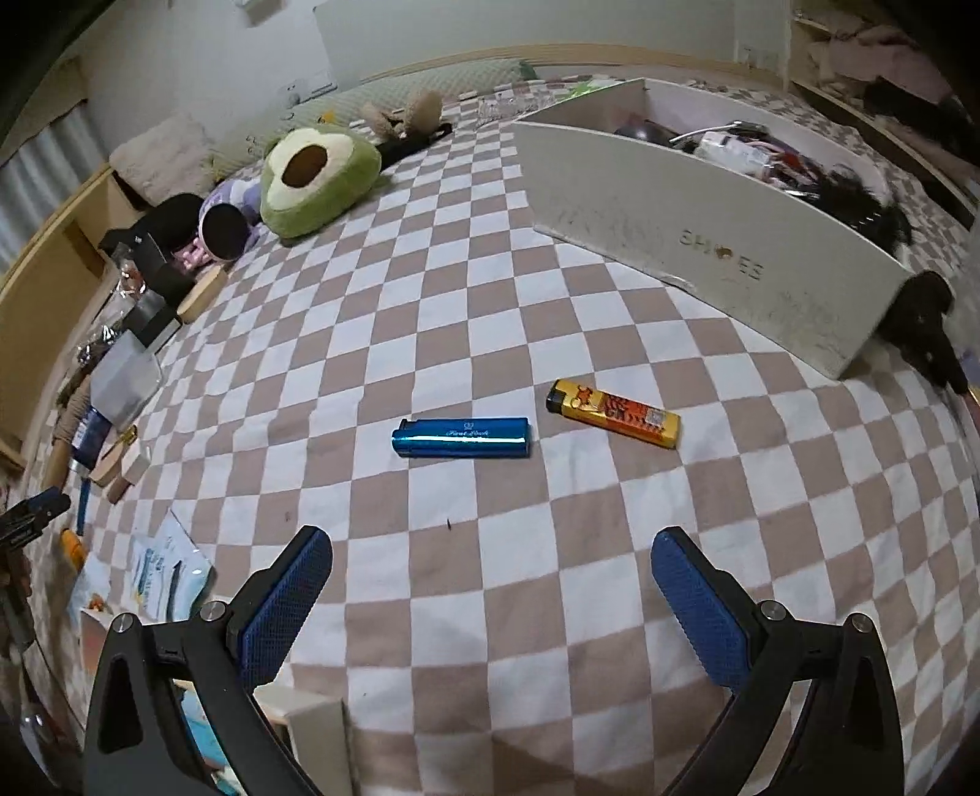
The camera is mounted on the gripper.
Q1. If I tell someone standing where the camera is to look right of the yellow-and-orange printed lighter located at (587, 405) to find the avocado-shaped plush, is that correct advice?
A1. No.

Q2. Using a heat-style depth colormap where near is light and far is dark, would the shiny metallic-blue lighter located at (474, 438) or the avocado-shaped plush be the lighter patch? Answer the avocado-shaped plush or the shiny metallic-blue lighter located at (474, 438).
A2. The shiny metallic-blue lighter.

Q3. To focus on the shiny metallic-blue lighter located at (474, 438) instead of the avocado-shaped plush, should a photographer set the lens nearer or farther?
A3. Nearer.

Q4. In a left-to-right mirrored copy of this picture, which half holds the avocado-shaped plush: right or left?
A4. Right.

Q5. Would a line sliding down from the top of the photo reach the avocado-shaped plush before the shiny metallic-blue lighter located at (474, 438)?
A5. Yes.

